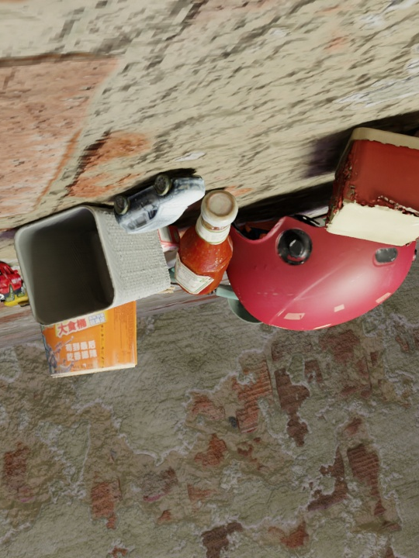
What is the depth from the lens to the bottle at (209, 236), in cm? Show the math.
Edge pixels: (219, 189), (195, 295)
Actual size across the line of sight ≈ 11.5 cm
Apparent size = √((219 − 195)² + (295 − 189)²) = 109 px
Focal length ≈ 710 px
Distance from the camera = focal length × actual size ÷ apparent size = 710 × 11.5 ÷ 109 = 74.9 cm
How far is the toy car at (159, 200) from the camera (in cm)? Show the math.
Edge pixels: (118, 223), (204, 180)
Actual size across the line of sight ≈ 7.9 cm
Apparent size = √((204 − 118)² + (223 − 180)²) = 96 px
Distance from the camera = focal length × actual size ÷ apparent size = 710 × 7.9 ÷ 96 = 58.4 cm
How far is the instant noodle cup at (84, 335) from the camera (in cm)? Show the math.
Edge pixels: (44, 349), (137, 331)
Actual size across the line of sight ≈ 13.3 cm
Apparent size = √((137 − 44)² + (349 − 331)²) = 95 px
Distance from the camera = focal length × actual size ÷ apparent size = 710 × 13.3 ÷ 95 = 99.4 cm
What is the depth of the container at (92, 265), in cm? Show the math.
Edge pixels: (22, 278), (159, 238)
Actual size across the line of sight ≈ 13.1 cm
Apparent size = √((159 − 22)² + (278 − 238)²) = 143 px
Distance from the camera = focal length × actual size ÷ apparent size = 710 × 13.1 ÷ 143 = 65.0 cm
